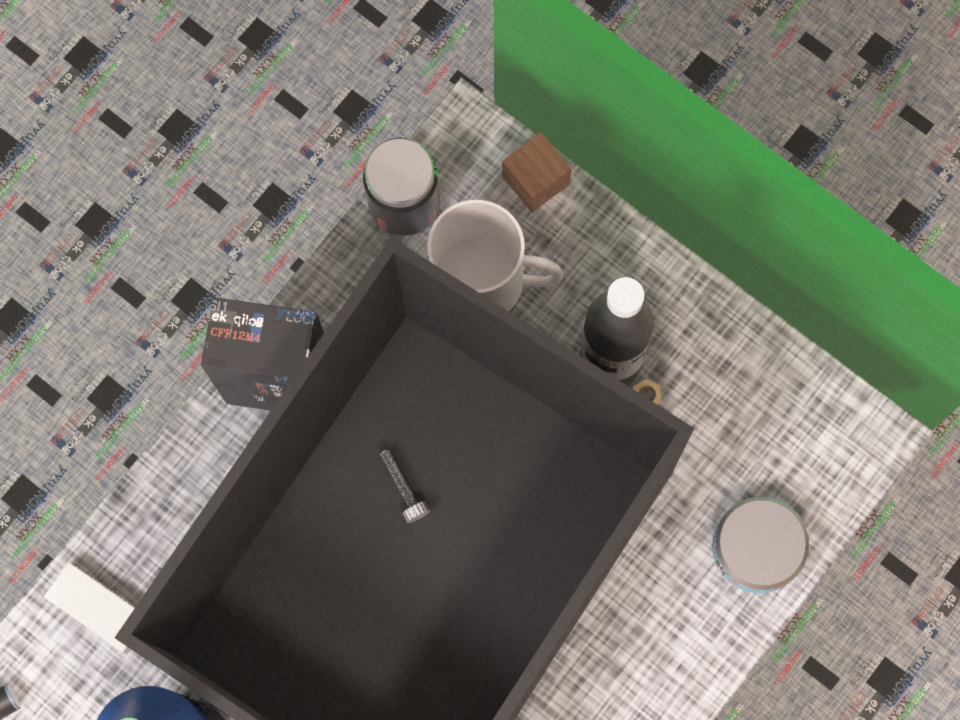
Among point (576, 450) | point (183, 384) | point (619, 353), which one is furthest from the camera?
point (183, 384)

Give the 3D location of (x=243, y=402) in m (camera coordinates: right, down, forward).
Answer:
(-0.219, 0.039, 1.832)

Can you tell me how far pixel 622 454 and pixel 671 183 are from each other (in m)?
0.30

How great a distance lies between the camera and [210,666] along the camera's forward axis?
1.80 metres

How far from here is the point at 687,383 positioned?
185.4 centimetres

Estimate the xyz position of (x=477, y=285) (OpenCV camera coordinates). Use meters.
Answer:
(-0.002, -0.071, 1.873)

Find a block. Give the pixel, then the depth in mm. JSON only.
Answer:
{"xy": [90, 603], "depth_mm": 1789}

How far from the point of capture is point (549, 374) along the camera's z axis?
5.639ft

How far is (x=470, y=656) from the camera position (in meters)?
1.80

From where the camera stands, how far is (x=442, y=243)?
72.75 inches

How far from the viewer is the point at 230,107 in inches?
114.67

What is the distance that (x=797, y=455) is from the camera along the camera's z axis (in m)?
1.84

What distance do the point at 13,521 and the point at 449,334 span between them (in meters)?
1.17

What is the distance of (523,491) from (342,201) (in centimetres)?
113.2

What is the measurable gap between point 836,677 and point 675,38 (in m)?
0.96

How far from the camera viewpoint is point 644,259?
6.174 ft

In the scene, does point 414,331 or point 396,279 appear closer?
point 396,279

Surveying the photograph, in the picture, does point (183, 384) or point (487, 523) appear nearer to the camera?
point (487, 523)
